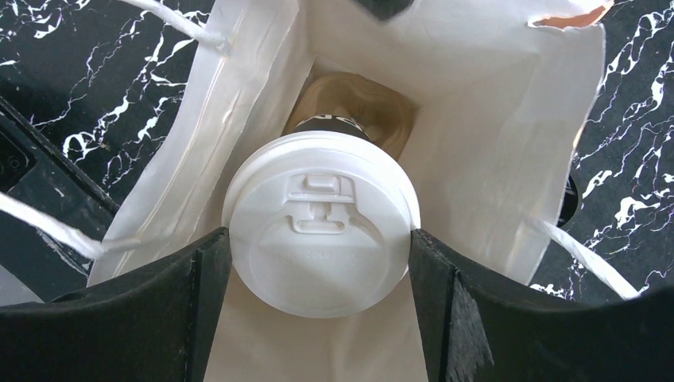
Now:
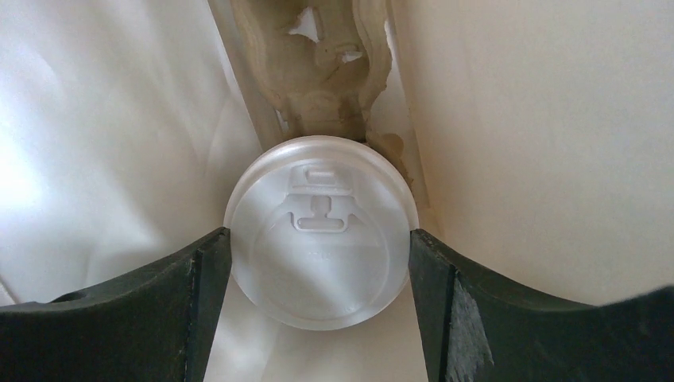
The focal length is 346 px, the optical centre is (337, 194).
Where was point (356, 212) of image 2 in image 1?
moved
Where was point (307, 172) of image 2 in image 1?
moved
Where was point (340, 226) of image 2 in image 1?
moved
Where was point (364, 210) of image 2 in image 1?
moved
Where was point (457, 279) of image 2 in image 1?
on the gripper
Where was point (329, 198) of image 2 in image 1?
moved
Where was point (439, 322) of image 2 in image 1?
on the gripper
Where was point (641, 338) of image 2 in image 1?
on the gripper
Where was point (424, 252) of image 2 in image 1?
on the gripper
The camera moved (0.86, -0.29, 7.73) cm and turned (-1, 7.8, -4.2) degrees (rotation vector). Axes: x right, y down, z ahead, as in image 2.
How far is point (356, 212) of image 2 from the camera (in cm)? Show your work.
Match in image 1: it moved, so can't triangulate
Depth ≈ 13.8 cm
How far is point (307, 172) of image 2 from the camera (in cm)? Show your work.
Match in image 1: it moved, so can't triangulate
Depth ≈ 13.1 cm
